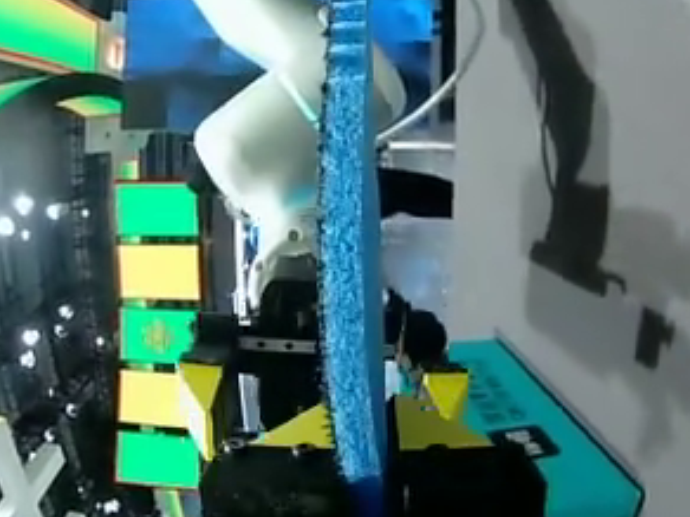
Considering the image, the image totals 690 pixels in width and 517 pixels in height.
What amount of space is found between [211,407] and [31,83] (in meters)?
5.891

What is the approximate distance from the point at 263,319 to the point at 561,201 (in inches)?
14.34

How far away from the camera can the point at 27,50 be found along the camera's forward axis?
4.243 m

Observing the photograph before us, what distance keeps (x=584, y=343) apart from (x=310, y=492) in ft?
1.409

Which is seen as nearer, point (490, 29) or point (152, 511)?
point (490, 29)

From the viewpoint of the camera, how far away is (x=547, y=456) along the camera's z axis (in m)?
0.394

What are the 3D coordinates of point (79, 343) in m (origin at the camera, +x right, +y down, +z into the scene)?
(-3.815, 1.277, 6.396)

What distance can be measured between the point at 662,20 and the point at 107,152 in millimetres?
7142

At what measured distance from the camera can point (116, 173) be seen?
250.76 inches

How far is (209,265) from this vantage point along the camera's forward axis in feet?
21.582

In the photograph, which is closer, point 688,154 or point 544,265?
point 688,154

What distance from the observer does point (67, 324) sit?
20.146 ft

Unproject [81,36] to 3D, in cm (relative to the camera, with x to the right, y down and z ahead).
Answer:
(-332.7, -262.7, 512.0)

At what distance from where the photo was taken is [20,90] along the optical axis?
434.1 cm

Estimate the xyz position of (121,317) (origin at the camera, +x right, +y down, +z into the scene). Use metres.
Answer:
(-3.169, 0.879, 6.584)

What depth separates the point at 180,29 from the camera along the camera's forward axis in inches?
76.18

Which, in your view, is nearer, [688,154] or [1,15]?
[688,154]

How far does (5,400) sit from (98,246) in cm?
258.6

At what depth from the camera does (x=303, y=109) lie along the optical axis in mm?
381

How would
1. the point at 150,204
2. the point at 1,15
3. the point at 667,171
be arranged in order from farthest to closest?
the point at 150,204
the point at 1,15
the point at 667,171

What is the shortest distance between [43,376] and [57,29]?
169.69 inches

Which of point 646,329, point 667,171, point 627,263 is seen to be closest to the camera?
point 667,171

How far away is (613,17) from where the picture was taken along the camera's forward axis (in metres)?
0.353
